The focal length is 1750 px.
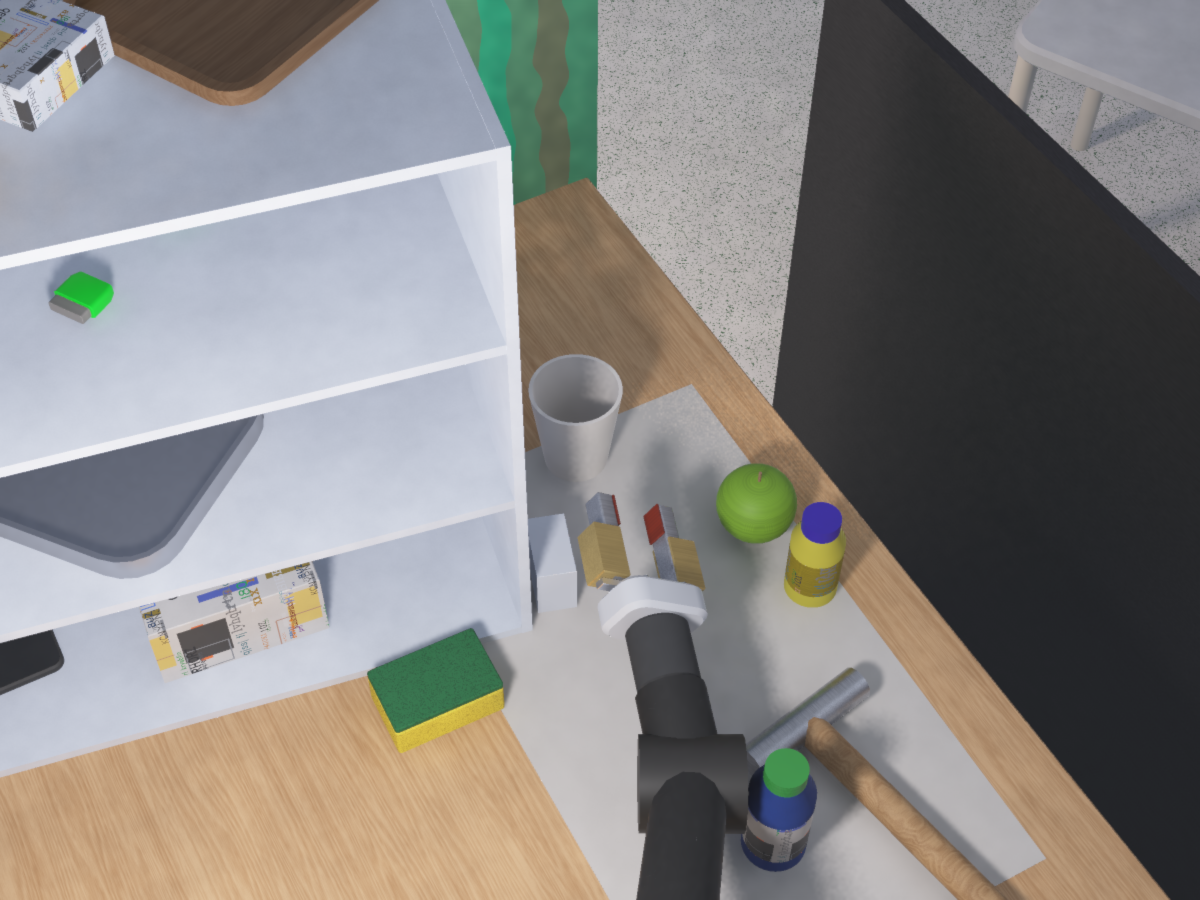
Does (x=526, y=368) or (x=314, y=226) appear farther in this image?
(x=526, y=368)

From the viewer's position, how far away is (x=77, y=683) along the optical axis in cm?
132.4

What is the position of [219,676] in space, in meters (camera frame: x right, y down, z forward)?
(-0.289, 0.172, 1.328)

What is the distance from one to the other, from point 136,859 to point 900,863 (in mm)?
544

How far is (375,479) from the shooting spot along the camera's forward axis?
4.072 feet

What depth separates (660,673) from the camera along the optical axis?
1.21m

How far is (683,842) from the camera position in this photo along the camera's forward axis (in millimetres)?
1094

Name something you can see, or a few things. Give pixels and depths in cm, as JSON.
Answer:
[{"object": "hammer", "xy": [868, 781], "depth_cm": 125.7}, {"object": "cup", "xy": [575, 401], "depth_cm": 146.1}]

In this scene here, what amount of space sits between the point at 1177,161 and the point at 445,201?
1.92 metres

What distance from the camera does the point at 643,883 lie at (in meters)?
1.07

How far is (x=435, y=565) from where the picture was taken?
54.86 inches

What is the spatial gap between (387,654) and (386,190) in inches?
14.45

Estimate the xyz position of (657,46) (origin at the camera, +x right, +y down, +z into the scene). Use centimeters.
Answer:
(9.7, -68.2, 295.2)

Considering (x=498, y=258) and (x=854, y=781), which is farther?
(x=854, y=781)

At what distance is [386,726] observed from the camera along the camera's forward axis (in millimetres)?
1306

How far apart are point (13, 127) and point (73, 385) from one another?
0.562 feet

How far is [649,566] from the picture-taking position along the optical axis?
140.4cm

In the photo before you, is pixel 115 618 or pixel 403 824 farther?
pixel 115 618
